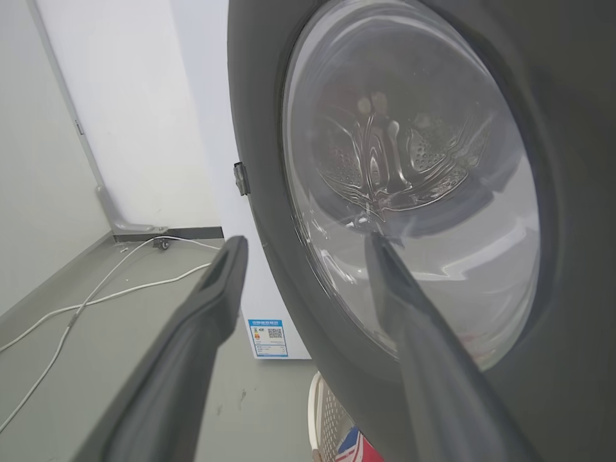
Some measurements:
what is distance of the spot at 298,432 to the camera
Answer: 57.9cm
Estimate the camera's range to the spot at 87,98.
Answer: 104.6cm
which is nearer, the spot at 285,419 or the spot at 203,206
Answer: the spot at 285,419
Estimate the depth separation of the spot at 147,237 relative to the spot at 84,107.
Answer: 20.0cm
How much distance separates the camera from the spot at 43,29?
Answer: 93.9cm
